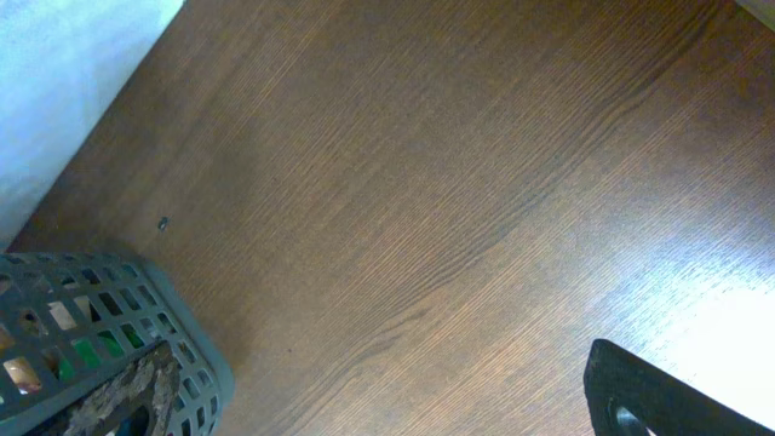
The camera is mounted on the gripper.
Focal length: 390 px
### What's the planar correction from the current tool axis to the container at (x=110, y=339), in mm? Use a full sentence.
Aligning the claw with the container at (x=110, y=339) in gripper coordinates takes 245 mm to the left and 173 mm down.

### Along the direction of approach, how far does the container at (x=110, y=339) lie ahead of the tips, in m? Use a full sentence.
Counting only the direction the gripper points, the container at (x=110, y=339) is ahead of the jaw tips by 0.20 m.

